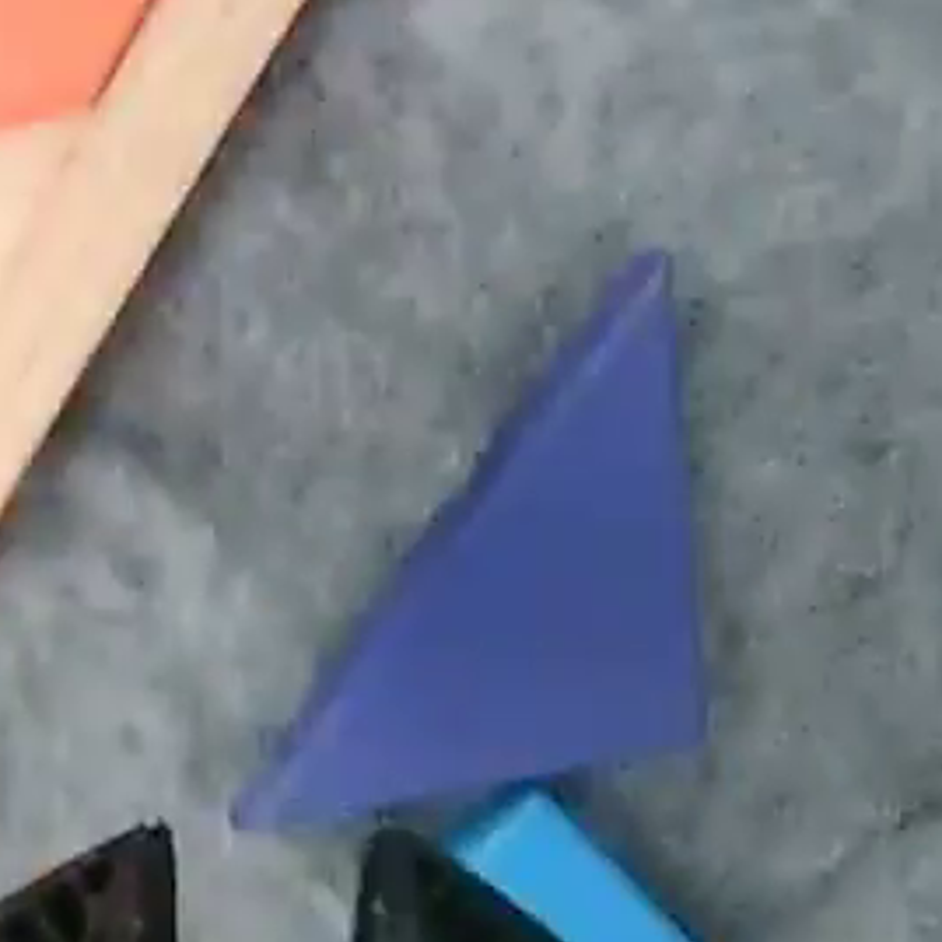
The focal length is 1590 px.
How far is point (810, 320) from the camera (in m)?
0.144
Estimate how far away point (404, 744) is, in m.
0.153
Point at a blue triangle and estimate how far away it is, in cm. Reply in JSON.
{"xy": [516, 586], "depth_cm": 14.7}
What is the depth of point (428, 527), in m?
0.151
